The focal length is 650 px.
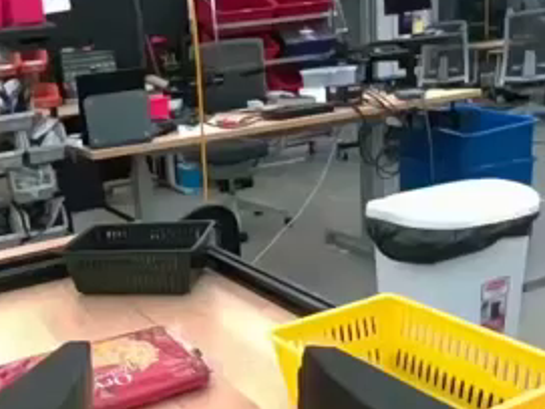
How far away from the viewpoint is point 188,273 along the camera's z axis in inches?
26.16

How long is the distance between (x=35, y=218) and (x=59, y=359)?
2391mm

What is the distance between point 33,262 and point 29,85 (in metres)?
1.676

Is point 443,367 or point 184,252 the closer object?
point 443,367

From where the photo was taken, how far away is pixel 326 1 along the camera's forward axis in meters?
4.840

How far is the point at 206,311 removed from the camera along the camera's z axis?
634 mm

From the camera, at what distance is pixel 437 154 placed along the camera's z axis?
10.375 feet

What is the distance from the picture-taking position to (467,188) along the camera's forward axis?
2.008 m

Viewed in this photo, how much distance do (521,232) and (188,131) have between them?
121.1 cm

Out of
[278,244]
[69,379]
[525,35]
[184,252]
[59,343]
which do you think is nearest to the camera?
[69,379]

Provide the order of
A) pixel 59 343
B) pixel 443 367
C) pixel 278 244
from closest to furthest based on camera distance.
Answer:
pixel 443 367
pixel 59 343
pixel 278 244

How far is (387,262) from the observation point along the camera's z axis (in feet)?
6.155

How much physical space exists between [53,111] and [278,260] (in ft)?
4.839

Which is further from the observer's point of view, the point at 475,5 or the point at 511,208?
the point at 475,5

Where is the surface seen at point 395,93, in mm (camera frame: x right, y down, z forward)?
(527, -492, 3153)

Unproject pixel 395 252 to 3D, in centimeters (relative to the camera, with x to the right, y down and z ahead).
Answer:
(30.9, 13.0, 180.1)

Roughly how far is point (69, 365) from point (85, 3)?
16.777 feet

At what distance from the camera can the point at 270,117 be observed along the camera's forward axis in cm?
280.8

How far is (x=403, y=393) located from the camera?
8.6 cm

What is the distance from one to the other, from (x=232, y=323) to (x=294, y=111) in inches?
92.52

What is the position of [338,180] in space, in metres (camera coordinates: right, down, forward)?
(0.439, -0.163, 4.830)

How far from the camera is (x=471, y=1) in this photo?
5.735 meters

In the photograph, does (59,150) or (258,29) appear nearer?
(59,150)
